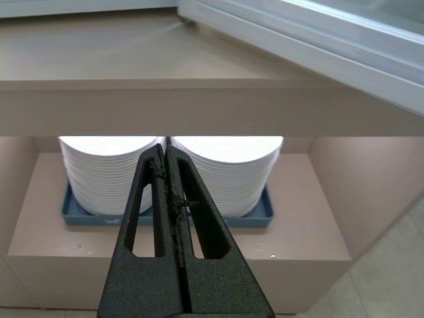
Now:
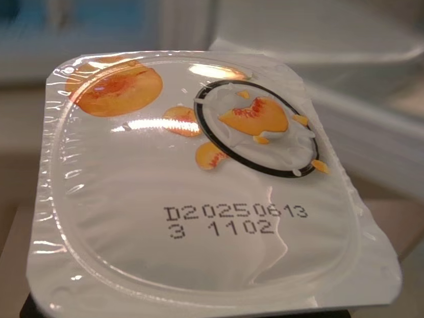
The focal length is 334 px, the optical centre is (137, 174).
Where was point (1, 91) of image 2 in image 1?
[22, 24]
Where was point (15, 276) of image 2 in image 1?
[40, 214]
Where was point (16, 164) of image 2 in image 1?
[39, 95]
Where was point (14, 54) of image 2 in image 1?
out of view
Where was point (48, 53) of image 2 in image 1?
out of view
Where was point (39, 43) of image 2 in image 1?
out of view
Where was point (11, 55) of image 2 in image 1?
out of view
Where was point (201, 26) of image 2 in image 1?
out of view
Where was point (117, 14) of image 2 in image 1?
out of view
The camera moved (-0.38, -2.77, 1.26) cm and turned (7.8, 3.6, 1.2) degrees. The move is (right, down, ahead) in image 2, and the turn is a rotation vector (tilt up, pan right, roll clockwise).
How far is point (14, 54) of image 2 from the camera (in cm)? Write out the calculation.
Match in image 1: out of view, so can't triangulate
Depth by eye ≈ 49.1 cm
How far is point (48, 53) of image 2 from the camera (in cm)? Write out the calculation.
Match in image 1: out of view, so can't triangulate
Depth by eye ≈ 49.3 cm
